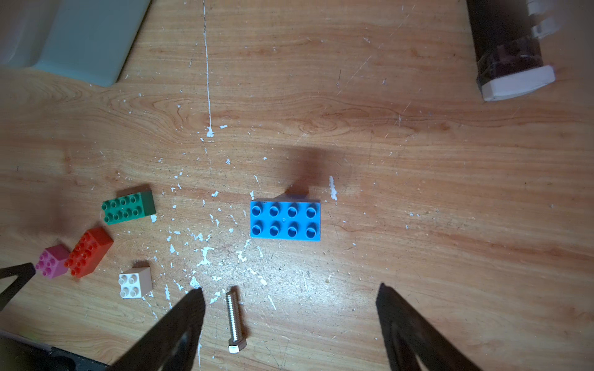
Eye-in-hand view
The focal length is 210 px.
Prompt: Working left-to-right across the frame, which of the wide blue lego brick near [289, 219] and the green eight-stud brick near [133, 206] gets handled last, the wide blue lego brick near [289, 219] or the green eight-stud brick near [133, 206]?
Response: The wide blue lego brick.

Prompt: Looking from the camera, where would a wedge on the green eight-stud brick near [133, 206] stop it from drifting sideways into the wide blue lego brick near [289, 219], left or right?
Response: Right.

